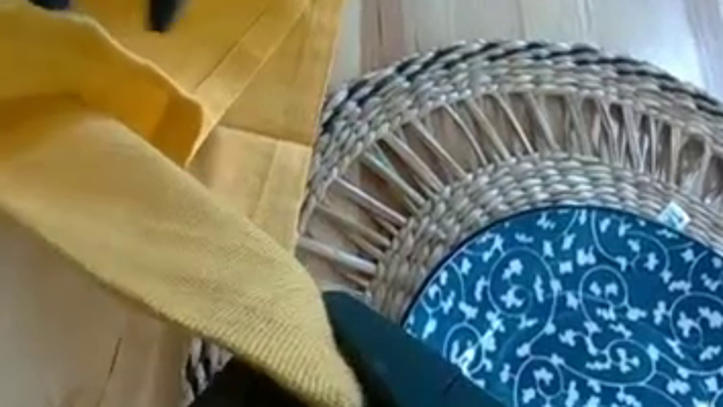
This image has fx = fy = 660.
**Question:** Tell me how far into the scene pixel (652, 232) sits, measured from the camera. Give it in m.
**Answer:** 0.308m

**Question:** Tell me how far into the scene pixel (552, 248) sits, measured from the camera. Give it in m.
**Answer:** 0.293m

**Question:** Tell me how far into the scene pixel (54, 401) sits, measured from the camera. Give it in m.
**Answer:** 0.220m

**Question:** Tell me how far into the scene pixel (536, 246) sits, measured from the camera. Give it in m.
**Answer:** 0.290m

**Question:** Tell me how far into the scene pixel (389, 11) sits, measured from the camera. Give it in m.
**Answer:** 0.344m

